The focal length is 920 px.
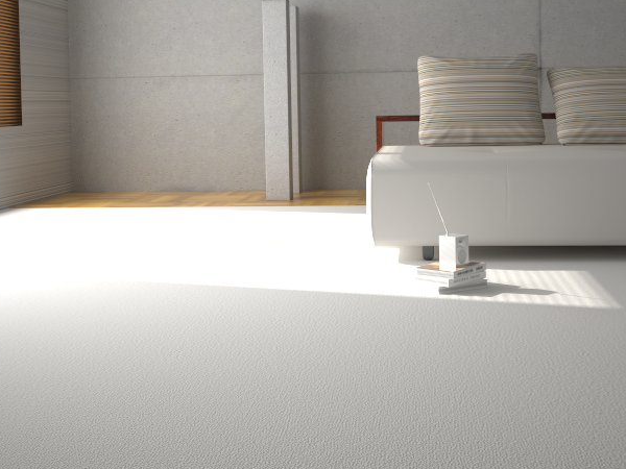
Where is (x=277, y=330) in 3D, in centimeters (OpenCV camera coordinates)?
(-13, 34, 334)

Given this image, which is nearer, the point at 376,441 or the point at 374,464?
the point at 374,464

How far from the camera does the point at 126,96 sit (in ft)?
28.7

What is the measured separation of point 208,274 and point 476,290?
129 centimetres

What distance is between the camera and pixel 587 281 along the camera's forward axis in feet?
13.4

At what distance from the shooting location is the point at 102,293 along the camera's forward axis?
407 cm

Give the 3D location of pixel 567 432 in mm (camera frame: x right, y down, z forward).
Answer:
(614, 474, 2280)

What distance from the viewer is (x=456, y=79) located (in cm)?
587

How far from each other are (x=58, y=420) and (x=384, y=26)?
21.4ft

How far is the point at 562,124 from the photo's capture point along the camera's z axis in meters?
5.63

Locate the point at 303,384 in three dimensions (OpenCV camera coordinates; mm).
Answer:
(-28, 426, 2713)

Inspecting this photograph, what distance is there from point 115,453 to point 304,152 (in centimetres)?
654

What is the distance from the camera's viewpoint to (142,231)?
5998mm

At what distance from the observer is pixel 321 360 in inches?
116

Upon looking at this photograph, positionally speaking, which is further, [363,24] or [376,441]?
[363,24]

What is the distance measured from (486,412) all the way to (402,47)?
634 cm

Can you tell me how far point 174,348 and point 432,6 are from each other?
19.4ft

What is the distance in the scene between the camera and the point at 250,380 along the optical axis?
2.75 metres

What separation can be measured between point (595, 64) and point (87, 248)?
5052 mm

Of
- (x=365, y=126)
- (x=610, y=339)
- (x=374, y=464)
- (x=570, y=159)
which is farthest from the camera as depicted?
(x=365, y=126)

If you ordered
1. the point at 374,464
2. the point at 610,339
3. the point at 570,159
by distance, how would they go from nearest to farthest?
the point at 374,464, the point at 610,339, the point at 570,159

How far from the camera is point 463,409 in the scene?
97.0 inches
